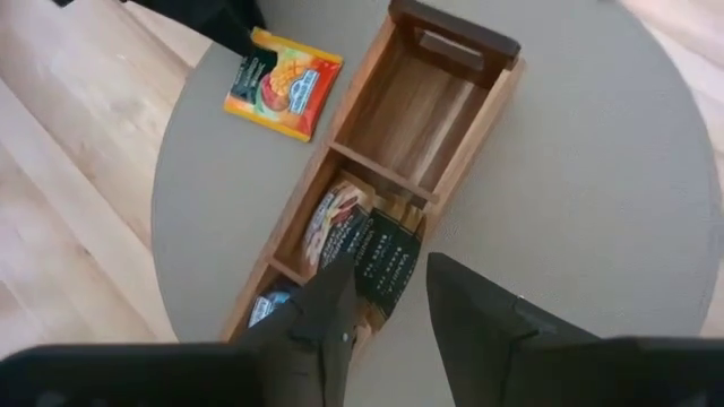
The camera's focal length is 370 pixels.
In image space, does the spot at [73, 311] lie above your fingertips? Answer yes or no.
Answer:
No.
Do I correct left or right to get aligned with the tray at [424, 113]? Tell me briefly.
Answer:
Looks like right.
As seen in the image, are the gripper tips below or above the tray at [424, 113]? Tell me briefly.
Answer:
In the image, the gripper tips are below the tray at [424, 113].
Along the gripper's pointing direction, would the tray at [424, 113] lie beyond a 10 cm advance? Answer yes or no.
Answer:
Yes.
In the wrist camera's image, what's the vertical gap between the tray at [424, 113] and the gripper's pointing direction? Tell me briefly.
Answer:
About 2.9 cm up.
